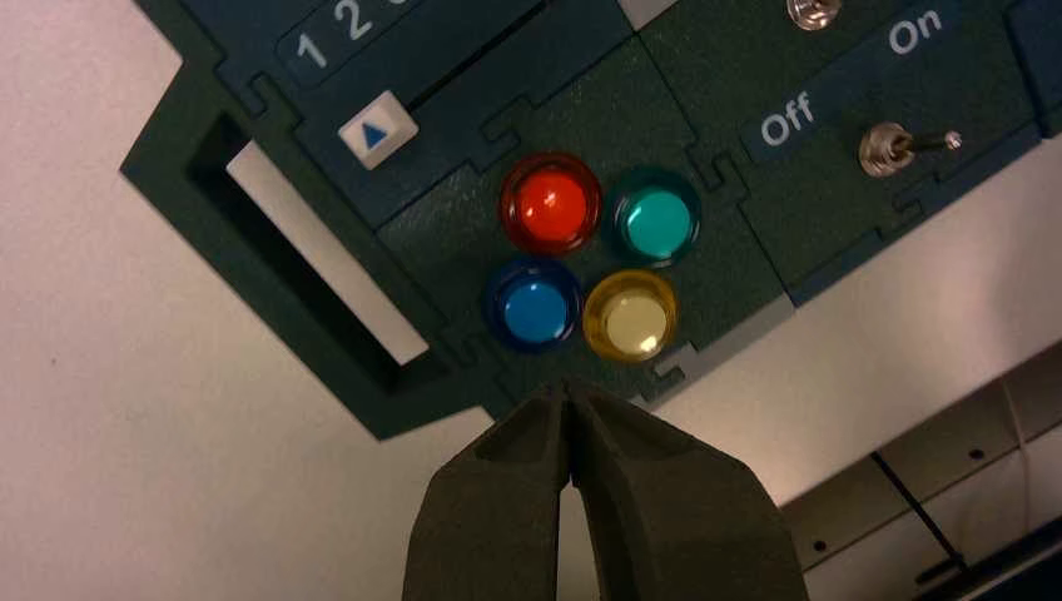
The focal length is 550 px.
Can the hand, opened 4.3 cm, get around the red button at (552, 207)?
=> yes
